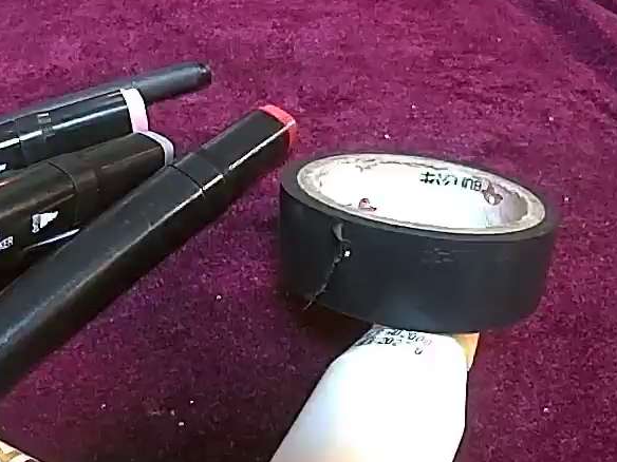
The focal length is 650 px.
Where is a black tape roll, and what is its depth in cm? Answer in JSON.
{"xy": [421, 244], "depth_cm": 10.5}
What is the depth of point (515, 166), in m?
0.176
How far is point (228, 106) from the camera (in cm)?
19.0
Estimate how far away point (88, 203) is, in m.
0.147
